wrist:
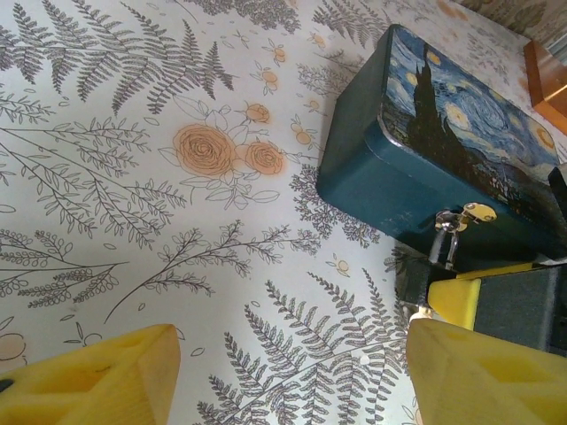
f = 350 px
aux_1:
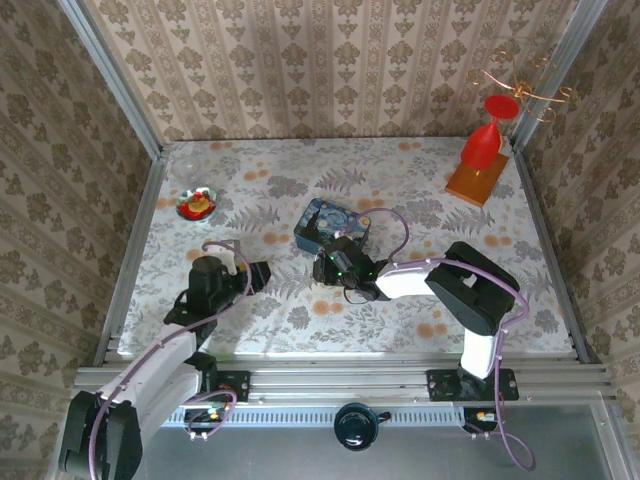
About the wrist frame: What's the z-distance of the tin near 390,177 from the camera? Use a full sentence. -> The tin near 390,177 sits 20.7 cm from the camera.
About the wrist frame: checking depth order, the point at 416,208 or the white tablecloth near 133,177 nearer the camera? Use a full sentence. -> In the comparison between the point at 416,208 and the white tablecloth near 133,177, the closer to the camera is the white tablecloth near 133,177.
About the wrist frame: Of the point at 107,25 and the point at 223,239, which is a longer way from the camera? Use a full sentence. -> Of the point at 107,25 and the point at 223,239, the one farther from the camera is the point at 107,25.
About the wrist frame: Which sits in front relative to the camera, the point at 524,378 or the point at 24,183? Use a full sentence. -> In the depth comparison of the point at 524,378 and the point at 24,183, the closer one is the point at 524,378.
